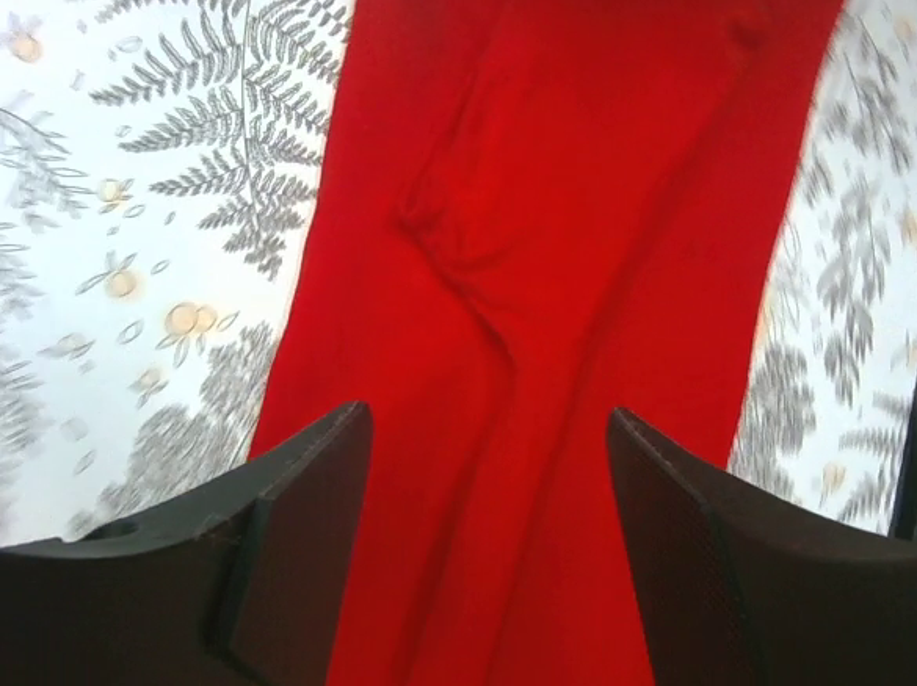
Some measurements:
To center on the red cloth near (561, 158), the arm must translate right.
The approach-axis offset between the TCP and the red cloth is 130 millimeters.
